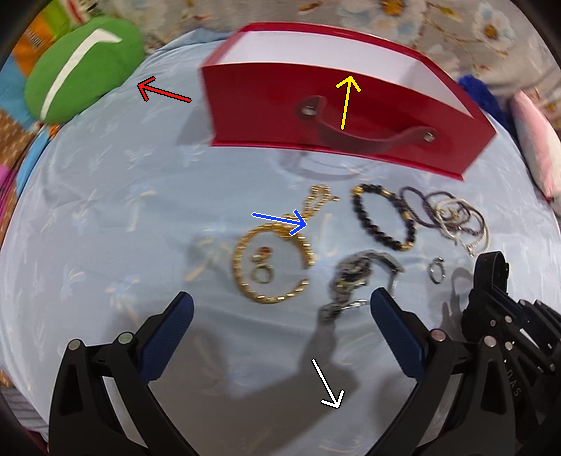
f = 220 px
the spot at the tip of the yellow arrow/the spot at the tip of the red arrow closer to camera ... the spot at the tip of the yellow arrow
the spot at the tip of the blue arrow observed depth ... 0.17 m
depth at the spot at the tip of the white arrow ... 0.11 m
